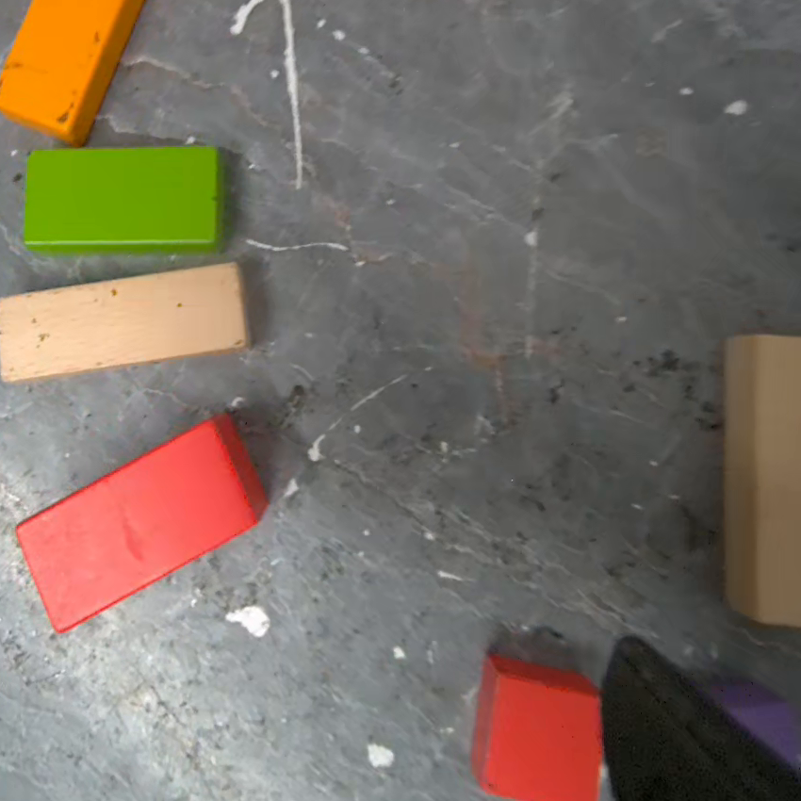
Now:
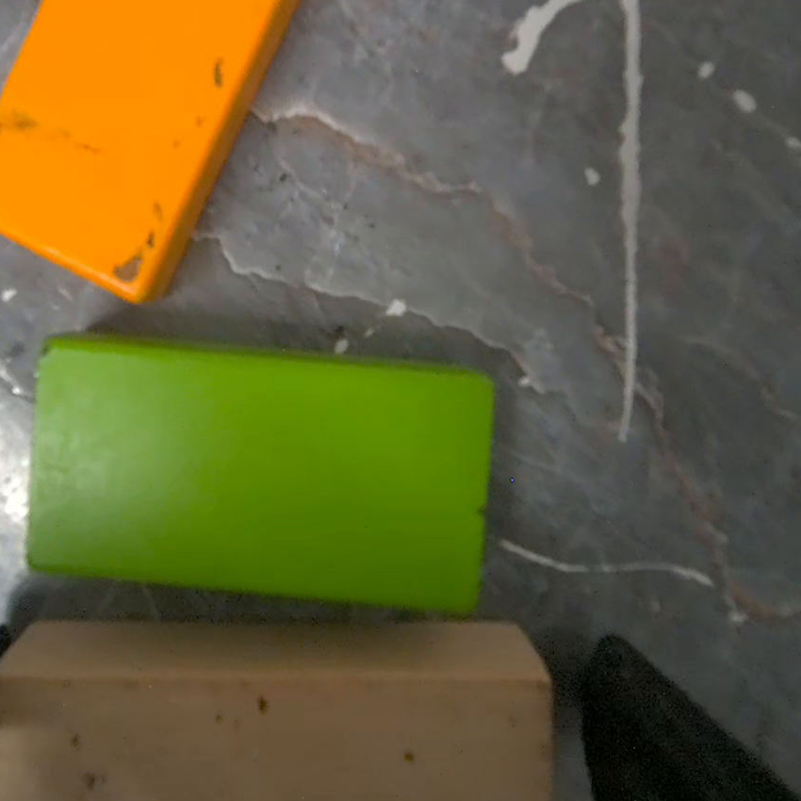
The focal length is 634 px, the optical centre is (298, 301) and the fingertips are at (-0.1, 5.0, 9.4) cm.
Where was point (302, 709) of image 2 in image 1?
[132, 292]
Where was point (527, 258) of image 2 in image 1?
[248, 112]
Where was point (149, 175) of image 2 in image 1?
[69, 79]
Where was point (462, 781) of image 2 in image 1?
[209, 306]
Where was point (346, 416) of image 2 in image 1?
[155, 167]
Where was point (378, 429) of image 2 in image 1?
[169, 170]
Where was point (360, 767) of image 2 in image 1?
[158, 313]
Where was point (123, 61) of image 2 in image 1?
[58, 37]
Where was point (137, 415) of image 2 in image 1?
[64, 177]
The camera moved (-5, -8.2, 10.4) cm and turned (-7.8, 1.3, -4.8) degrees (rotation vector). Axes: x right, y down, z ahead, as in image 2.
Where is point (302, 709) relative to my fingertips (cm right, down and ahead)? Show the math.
Same point in image 1: (132, 292)
Lens distortion: small
Corrected for the turn = (132, 292) rotated by (7.8, -1.3, 4.8) degrees = (119, 190)
Parallax in y = 190 - 709 = -519 px
Pixels from centre = 190 - 301 = -111 px
Depth = (focal length * move down - pixels from centre * move ahead) / parallax = (634 * (-8.2) - (-111) * 10.4) / (-519) = (-5198.8 - (-1154.4)) / (-519) = -4044.4 / (-519) = 7.8 cm
Right of the camera: about 0.1 cm
Down from the camera: about 4.7 cm
Offset = (right, down, depth) - fingertips = (0.1, 4.7, 7.8) - (-0.1, 5.0, 9.4) = (0.2, -0.3, -1.6) cm
Between the fingers? maybe
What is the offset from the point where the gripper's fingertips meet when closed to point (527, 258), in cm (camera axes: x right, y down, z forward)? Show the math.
Same point in image 1: (248, 112)
Lens distortion: small
Corrected for the turn = (248, 112) rotated by (7.8, -1.3, 4.8) degrees = (251, 9)
Parallax in x = 251 - 527 = -276 px
Pixels from centre = 251 - 298 = -47 px
Depth = (focal length * move right - pixels from centre * move ahead) / parallax = (634 * (-5) - (-47) * 10.4) / (-276) = (-3170 - (-488.8)) / (-276) = -2681.2 / (-276) = 9.7 cm
Right of the camera = (x - centre x) * depth / focal length = (527 - 298) * 9.7 / 634 = 3.5 cm
Down from the camera = (y - centre y) * depth / focal length = (258 - 301) * 9.7 / 634 = -0.7 cm
Offset = (right, down, depth) - fingertips = (3.5, -0.7, 9.7) - (-0.1, 5.0, 9.4) = (3.6, -5.7, 0.3) cm
Between the fingers? no
